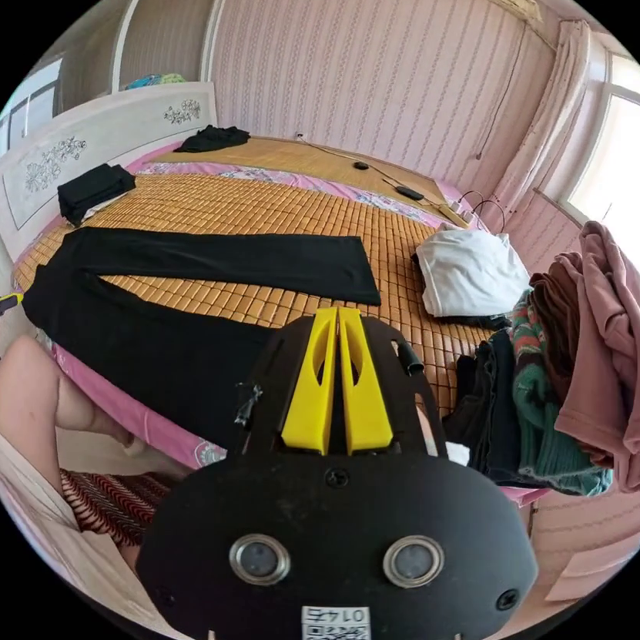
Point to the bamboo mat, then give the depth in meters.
column 276, row 201, 0.81 metres
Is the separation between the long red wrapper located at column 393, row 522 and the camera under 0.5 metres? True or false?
I can't find the long red wrapper in this picture.
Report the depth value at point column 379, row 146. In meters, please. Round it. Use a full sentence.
In camera coordinates, point column 379, row 146 has a depth of 1.61 metres.
